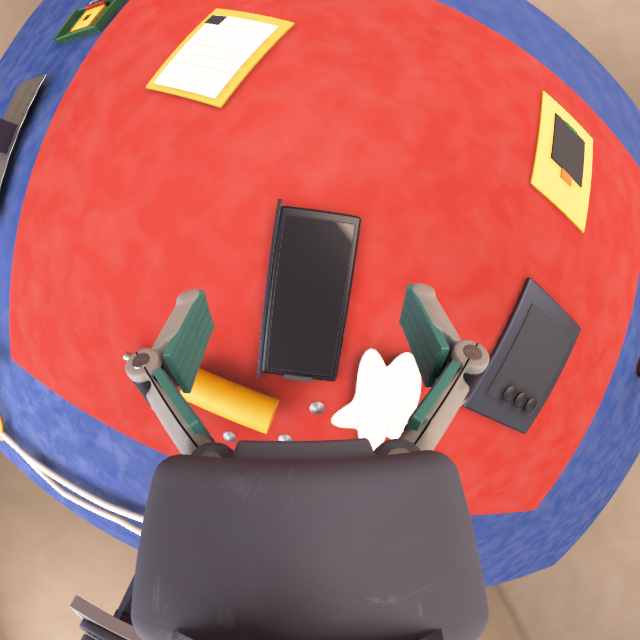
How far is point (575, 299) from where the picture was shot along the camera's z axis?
10.67 inches

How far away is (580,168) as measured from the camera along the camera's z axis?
0.755 ft

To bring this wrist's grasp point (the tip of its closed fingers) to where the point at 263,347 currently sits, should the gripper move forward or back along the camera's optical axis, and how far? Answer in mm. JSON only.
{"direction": "forward", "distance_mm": 124}

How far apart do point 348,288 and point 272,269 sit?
7.1 cm

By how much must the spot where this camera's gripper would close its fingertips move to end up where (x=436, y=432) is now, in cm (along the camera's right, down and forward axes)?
(4.3, 4.2, -5.8)

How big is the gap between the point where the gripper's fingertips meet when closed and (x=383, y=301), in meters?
0.145

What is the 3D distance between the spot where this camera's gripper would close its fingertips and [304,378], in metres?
0.144

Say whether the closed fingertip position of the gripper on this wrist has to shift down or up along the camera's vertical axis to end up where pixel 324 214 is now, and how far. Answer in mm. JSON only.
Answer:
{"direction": "up", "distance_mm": 87}

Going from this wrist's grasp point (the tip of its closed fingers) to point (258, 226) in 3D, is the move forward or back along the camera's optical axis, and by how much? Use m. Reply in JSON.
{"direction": "forward", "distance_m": 0.112}

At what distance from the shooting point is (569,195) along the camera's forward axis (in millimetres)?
241

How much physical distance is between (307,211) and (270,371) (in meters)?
0.153

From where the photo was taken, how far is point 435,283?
0.861ft

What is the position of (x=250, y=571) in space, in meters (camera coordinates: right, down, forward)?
(-0.012, 0.044, 0.034)

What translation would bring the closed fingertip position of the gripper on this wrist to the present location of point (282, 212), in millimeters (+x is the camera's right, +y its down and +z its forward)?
(-27, -89, 103)

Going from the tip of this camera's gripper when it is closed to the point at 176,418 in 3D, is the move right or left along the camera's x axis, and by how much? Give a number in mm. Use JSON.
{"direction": "left", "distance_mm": 36}

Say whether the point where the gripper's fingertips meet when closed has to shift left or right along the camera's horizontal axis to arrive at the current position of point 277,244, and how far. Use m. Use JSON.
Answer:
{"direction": "left", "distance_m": 0.031}

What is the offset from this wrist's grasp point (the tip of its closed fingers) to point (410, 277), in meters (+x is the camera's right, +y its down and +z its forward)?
(0.094, -0.034, 0.125)

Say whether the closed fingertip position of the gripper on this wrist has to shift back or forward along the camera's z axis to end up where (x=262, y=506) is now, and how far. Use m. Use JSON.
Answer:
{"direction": "back", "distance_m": 0.091}

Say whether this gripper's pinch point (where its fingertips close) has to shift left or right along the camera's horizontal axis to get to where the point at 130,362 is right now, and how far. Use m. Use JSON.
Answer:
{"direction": "left", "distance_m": 0.064}
